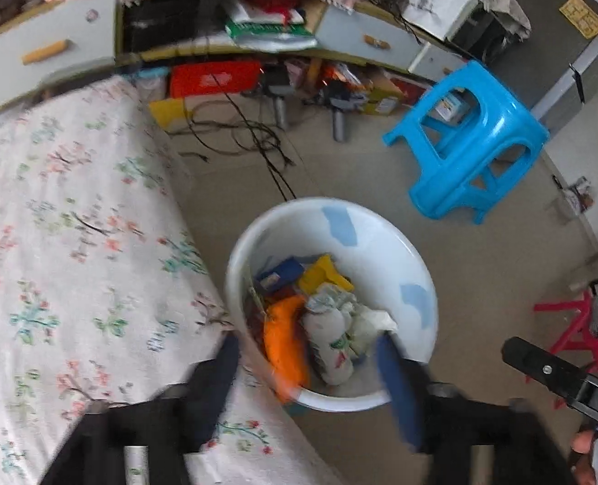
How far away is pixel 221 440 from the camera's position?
0.14m

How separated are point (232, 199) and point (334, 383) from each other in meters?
0.51

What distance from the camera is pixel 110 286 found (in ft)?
0.54

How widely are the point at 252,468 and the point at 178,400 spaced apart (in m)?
0.12

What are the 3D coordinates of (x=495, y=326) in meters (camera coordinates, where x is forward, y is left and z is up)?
(0.746, -0.667, -0.273)

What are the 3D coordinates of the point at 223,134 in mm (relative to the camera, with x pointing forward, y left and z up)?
(760, 222, 320)

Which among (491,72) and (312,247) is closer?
(312,247)

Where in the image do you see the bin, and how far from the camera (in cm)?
[414, 271], 27.0 cm

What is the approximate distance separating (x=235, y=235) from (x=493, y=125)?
0.76 meters

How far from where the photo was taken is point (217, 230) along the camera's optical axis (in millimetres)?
611

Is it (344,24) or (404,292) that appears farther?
(344,24)

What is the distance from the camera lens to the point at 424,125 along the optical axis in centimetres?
100.4

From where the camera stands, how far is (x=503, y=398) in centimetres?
61.2

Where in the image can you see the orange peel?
[283,341]

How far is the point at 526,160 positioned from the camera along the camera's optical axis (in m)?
0.74

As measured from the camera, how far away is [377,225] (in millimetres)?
287

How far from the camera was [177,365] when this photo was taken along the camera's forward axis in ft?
0.51

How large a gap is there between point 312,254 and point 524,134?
779 millimetres

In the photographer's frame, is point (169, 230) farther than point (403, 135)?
No
